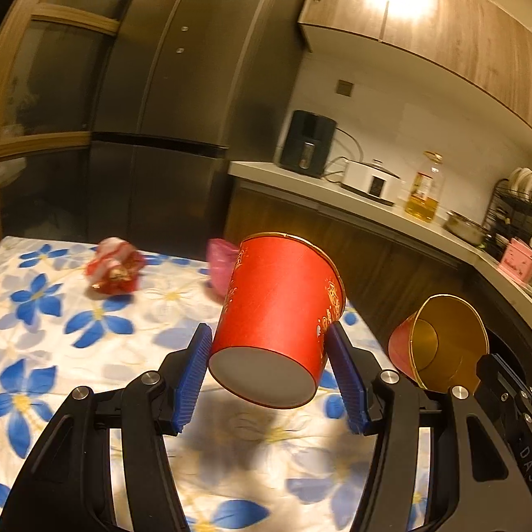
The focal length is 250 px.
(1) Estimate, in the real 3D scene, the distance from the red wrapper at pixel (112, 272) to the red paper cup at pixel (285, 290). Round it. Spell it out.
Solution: twenty-seven centimetres
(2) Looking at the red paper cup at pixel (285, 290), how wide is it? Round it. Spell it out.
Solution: five centimetres
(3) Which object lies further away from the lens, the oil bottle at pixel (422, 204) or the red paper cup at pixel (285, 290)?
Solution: the oil bottle
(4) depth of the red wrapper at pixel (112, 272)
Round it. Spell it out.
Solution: twenty-nine centimetres
